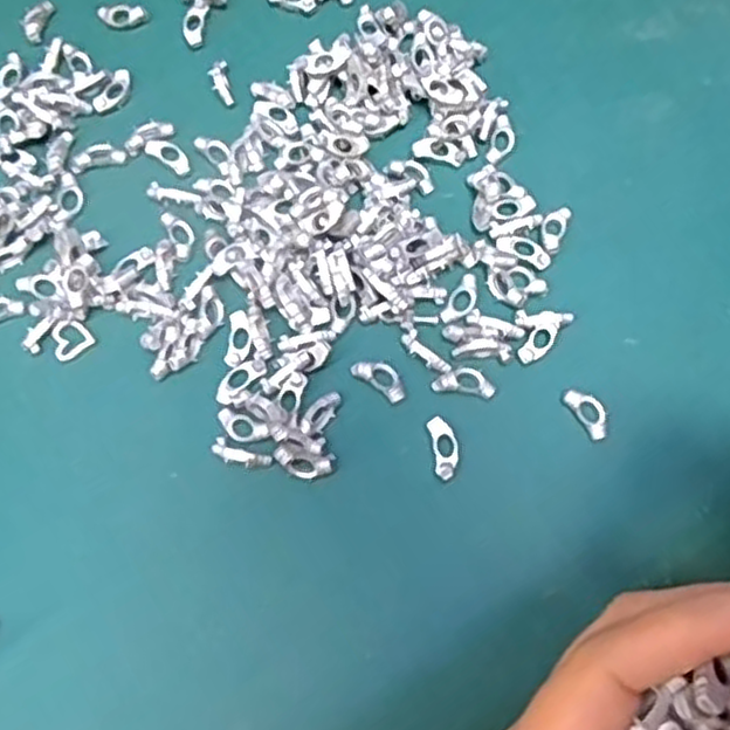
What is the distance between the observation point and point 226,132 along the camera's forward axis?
1.108 feet

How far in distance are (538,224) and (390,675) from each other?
17.2cm

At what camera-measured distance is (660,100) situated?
34.2 cm

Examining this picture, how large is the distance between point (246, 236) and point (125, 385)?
0.071m

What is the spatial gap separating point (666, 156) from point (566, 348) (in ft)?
0.314

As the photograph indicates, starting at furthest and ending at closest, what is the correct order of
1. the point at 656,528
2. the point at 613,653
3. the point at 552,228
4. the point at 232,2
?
1. the point at 232,2
2. the point at 552,228
3. the point at 656,528
4. the point at 613,653

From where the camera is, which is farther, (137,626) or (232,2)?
(232,2)

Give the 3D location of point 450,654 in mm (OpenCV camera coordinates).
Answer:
(29, 97, 285)

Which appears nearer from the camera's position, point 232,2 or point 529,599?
point 529,599

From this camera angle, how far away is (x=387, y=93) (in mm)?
333

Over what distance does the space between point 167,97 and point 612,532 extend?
0.793 feet

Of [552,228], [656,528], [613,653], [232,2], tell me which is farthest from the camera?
[232,2]

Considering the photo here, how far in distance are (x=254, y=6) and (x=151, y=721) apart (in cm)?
28.1

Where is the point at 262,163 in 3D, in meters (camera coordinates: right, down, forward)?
(-0.041, -0.080, 0.334)

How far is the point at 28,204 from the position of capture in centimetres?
32.5

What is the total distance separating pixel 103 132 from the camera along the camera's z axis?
340mm

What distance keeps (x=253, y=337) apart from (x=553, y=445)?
0.115 meters

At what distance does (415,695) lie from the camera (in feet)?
0.926

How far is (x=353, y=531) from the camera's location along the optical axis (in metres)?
0.296

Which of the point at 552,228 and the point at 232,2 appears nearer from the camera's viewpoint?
the point at 552,228

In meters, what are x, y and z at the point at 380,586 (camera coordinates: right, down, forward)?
(0.005, 0.076, 0.292)

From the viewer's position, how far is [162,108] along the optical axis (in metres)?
0.344

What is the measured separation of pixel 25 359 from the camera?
31.4 centimetres
